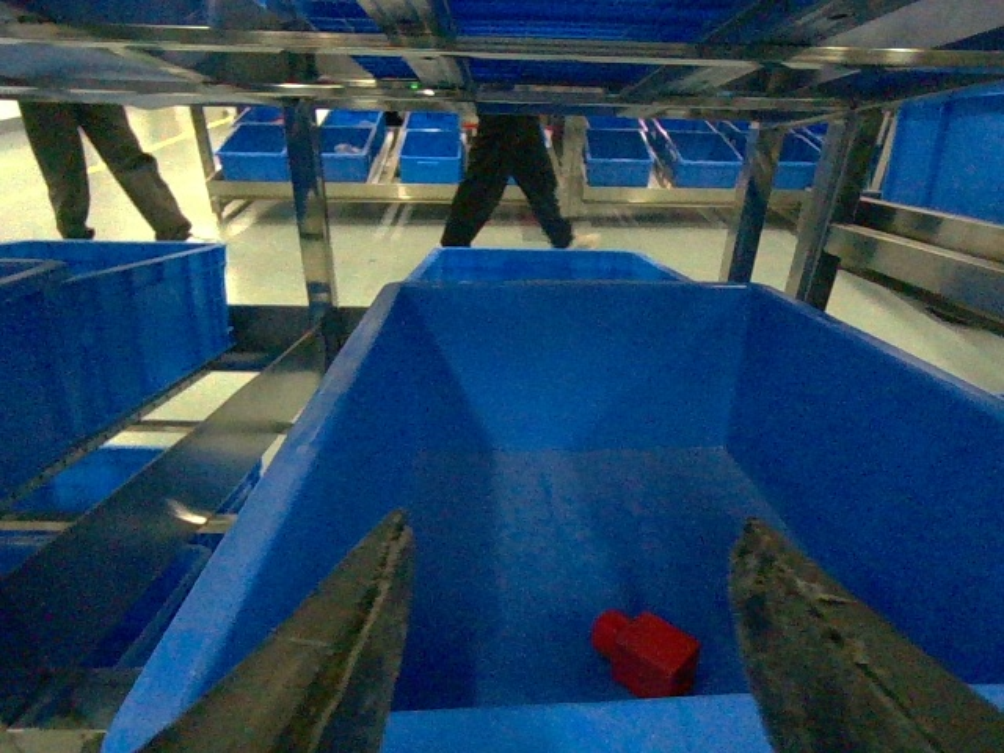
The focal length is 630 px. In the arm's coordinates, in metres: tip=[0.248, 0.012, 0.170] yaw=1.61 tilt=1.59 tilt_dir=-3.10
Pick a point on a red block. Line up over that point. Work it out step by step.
Red block: pixel (647, 653)
Spot straight below the gripper: below the image
Error right in the image ≈ 0.067 m
Error up in the image ≈ 0.151 m
Image right, in the arm's axes = (cos(yaw), sin(yaw)) = (cos(1.61), sin(1.61)) = (-0.039, 0.999)
Image up, in the arm's axes = (-sin(yaw), cos(yaw)) = (-0.999, -0.039)
Move = error right × image right + error up × image up = 0.067 × (-0.039, 0.999) + 0.151 × (-0.999, -0.039) = (-0.153, 0.061) m
Target = tip + move = (0.248, 0.012) + (-0.153, 0.061) = (0.095, 0.073) m
Length of the move = √((-0.153)² + 0.061²) = 0.165 m
Already lined up (within 0.02 m)? 0.165 ≥ 0.02, so no
